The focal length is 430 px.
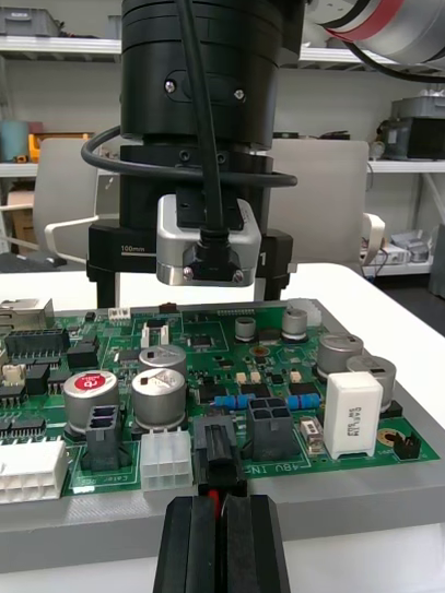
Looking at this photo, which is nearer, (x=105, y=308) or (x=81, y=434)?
(x=81, y=434)

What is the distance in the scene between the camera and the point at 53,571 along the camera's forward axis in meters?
0.121

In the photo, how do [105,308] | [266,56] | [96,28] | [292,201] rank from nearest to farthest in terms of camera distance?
[266,56] < [105,308] < [292,201] < [96,28]

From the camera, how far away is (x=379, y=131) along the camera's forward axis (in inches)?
117.47

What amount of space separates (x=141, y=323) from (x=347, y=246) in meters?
1.733

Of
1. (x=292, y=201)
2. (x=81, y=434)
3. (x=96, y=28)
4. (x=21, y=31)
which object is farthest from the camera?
(x=96, y=28)

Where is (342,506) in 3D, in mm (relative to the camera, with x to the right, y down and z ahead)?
(33, 58, 115)

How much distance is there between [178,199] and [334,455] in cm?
11.2

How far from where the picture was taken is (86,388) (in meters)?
0.146

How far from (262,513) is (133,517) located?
0.123 feet

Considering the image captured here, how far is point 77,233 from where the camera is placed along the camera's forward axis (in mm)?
1655

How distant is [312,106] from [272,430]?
3152 millimetres

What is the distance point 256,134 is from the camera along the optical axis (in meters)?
0.221

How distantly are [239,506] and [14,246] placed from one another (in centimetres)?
235.9

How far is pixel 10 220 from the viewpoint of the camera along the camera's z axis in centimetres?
224.0

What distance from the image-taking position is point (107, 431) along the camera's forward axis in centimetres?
12.9

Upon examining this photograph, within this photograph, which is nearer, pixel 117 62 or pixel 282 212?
pixel 282 212

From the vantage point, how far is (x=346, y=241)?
184.6cm

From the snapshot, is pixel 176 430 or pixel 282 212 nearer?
pixel 176 430

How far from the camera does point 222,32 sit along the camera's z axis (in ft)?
0.656

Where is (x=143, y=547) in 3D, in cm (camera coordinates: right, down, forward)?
(-2.2, 6.9, 11.4)

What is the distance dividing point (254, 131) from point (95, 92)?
284.2cm

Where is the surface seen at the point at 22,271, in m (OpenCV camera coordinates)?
(-0.751, -0.094, 1.630)
